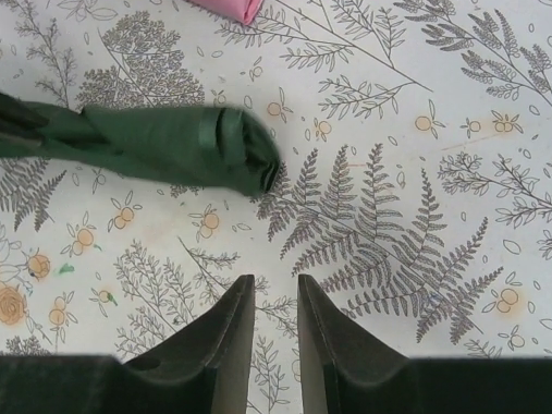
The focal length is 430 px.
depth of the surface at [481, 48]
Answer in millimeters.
Around 238mm

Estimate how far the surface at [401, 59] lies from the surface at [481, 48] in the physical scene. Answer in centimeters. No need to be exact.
Around 4cm

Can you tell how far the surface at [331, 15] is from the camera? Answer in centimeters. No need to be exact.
Around 26cm

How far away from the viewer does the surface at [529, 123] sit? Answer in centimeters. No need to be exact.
Around 23cm

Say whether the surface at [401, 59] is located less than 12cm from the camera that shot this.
No

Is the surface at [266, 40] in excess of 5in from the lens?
Yes

